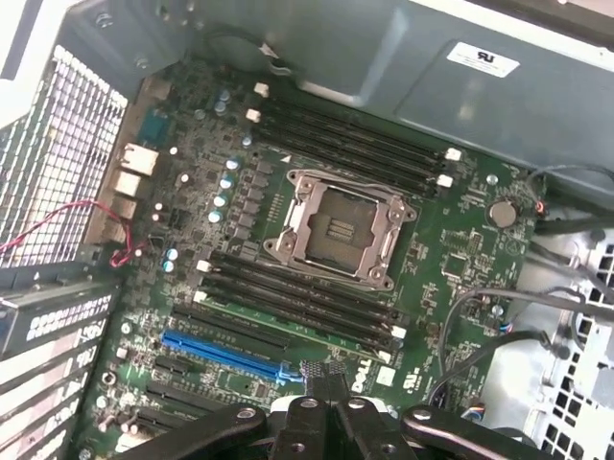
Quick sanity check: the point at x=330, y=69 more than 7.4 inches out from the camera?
Yes.
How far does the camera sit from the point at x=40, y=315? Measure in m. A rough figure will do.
Looks like 0.19 meters.
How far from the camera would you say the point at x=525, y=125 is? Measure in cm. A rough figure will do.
About 23 centimeters.
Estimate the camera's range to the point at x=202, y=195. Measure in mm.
That's 286 millimeters.
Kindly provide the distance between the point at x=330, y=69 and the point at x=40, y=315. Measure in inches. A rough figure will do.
It's about 9 inches.
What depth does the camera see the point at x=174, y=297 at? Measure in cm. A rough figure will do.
Approximately 28 centimeters.
